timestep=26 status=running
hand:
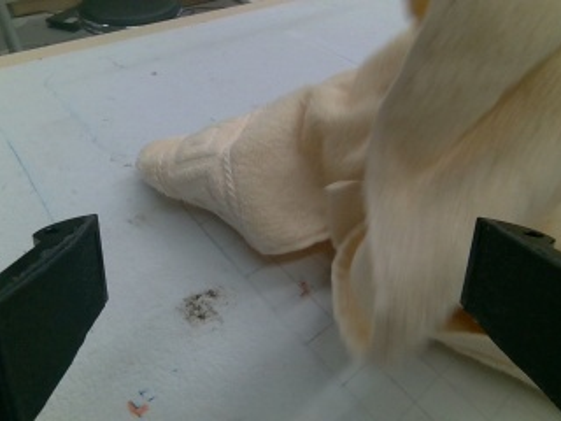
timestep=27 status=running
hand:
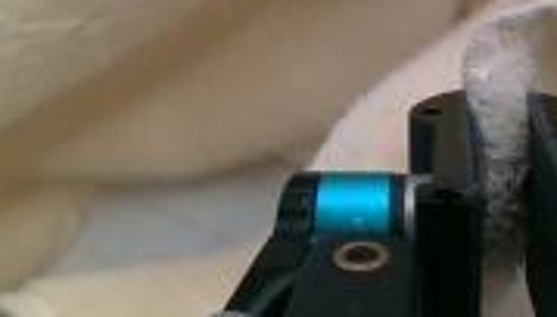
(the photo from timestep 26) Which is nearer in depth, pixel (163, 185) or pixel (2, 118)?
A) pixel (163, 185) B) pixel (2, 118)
A)

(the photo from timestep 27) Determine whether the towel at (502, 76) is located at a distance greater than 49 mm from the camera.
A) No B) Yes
B)

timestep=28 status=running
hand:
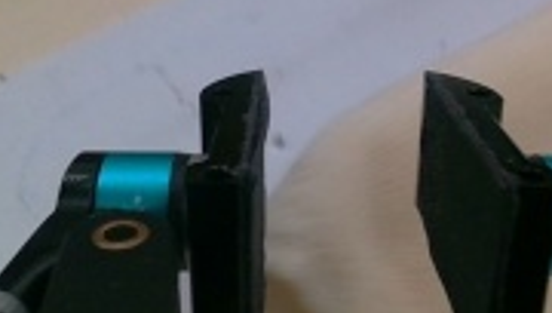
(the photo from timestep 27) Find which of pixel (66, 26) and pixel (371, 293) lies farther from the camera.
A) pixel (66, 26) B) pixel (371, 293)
A)

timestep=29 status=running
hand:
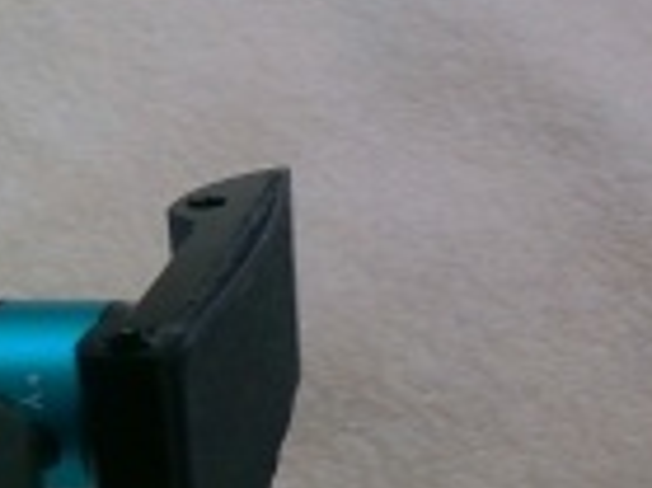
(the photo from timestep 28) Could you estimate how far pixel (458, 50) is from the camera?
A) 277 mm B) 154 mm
A)

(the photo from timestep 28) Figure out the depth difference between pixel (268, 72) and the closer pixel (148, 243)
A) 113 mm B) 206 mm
B)

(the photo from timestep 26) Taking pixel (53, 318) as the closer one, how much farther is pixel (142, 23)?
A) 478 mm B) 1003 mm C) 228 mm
B)

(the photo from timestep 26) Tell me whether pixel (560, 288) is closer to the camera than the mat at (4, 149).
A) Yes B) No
A)

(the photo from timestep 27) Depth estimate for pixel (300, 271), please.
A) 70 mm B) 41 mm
A)

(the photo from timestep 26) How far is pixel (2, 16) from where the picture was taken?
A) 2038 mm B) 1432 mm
B)

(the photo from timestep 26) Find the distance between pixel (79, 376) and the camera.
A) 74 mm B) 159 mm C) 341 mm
B)

